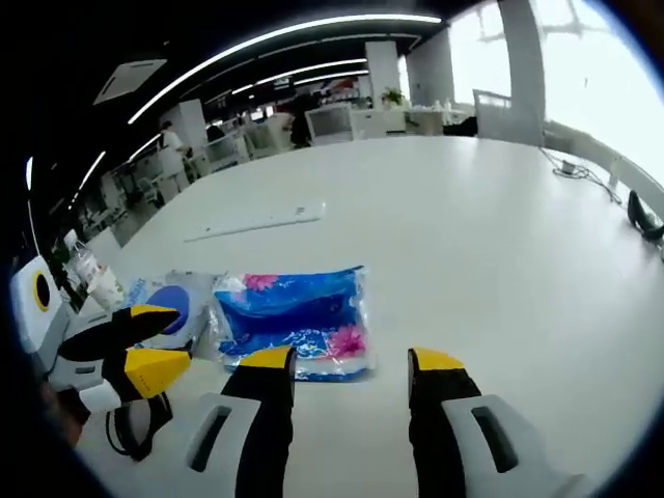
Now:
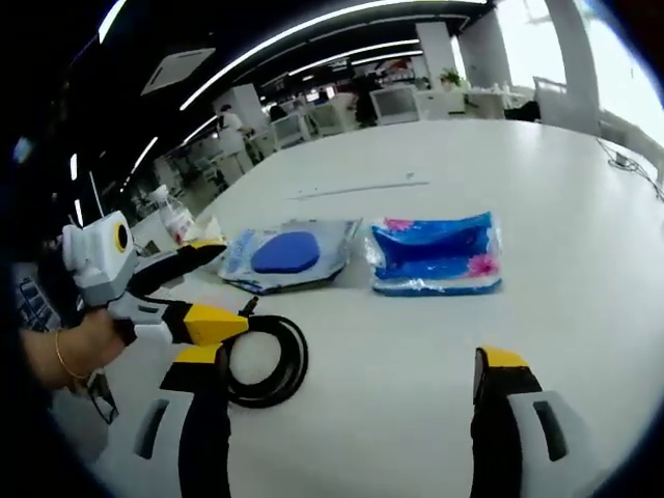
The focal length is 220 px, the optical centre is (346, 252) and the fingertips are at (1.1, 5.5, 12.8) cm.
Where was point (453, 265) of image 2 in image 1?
[314, 339]
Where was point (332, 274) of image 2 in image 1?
[187, 344]
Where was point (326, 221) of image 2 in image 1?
[199, 273]
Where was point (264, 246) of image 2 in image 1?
[148, 300]
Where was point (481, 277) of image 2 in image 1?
[346, 360]
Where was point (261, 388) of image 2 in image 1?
[141, 450]
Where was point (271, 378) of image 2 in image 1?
[145, 442]
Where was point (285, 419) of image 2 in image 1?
out of view
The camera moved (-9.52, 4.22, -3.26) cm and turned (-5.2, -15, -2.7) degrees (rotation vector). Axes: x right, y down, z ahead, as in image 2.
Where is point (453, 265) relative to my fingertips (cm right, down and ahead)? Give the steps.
Same point in image 1: (314, 339)
Lens distortion: too large to triangulate
Depth by eye: about 20.2 cm
Right of the camera: about 10.8 cm
Down from the camera: about 1.3 cm
From the fingertips = (right, down, depth) - fingertips = (10.8, 1.3, 20.2) - (1.1, 5.5, 12.8) = (9.7, -4.2, 7.4) cm
Would closing now pinch that exact spot? no
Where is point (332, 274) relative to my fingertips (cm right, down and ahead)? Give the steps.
Same point in image 1: (187, 344)
Lens distortion: too large to triangulate
Depth by eye: about 22.8 cm
Right of the camera = (x - centre x) * depth / focal length = (332 - 346) * 22.8 / 220 = -1.5 cm
Down from the camera = (y - centre y) * depth / focal length = (274 - 252) * 22.8 / 220 = 2.3 cm
From the fingertips = (right, down, depth) - fingertips = (-1.5, 2.3, 22.8) - (1.1, 5.5, 12.8) = (-2.6, -3.2, 10.0) cm
Would closing now pinch that exact spot? no
